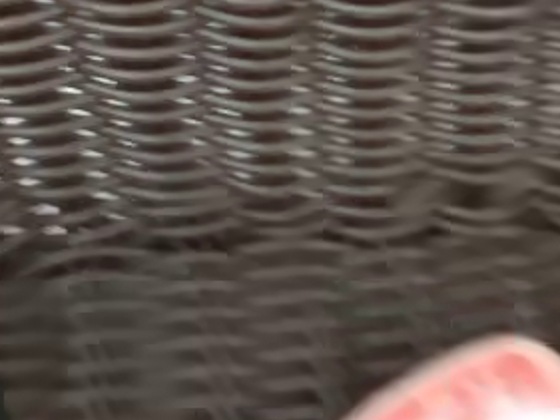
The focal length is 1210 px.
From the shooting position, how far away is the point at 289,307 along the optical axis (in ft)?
0.816

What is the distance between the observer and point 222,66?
21.5 cm

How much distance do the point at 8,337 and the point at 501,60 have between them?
4.35 inches

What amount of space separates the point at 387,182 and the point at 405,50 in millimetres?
40

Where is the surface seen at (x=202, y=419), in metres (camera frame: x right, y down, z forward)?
(-0.015, 0.040, 0.240)

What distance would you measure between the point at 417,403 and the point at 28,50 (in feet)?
0.289

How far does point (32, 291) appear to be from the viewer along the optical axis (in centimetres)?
24.8

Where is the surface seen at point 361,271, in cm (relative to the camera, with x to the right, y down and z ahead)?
(1.7, 1.3, 25.2)

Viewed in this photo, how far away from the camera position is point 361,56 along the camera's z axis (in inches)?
8.43

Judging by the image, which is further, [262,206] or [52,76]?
[262,206]

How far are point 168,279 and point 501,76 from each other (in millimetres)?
79

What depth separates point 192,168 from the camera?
0.786ft

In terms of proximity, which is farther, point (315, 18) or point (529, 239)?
point (529, 239)

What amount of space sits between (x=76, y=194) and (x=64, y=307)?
23 millimetres

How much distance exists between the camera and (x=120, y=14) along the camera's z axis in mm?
200

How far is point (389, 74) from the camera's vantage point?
0.220m

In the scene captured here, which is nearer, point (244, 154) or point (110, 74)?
point (110, 74)

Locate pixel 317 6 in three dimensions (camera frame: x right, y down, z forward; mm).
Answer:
(6, -34, 203)

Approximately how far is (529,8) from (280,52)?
0.044 m

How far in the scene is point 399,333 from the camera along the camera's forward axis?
0.813 ft

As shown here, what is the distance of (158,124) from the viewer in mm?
227
